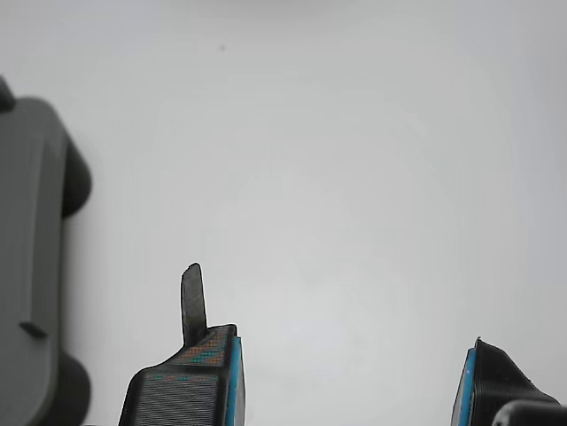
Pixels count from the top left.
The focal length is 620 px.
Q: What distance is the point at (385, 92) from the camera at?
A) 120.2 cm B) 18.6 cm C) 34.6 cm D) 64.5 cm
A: C
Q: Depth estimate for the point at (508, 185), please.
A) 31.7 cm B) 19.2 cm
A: A
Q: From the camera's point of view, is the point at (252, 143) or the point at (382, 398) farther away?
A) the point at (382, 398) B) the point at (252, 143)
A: B
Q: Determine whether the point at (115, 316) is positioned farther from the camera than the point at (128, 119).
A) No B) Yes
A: A
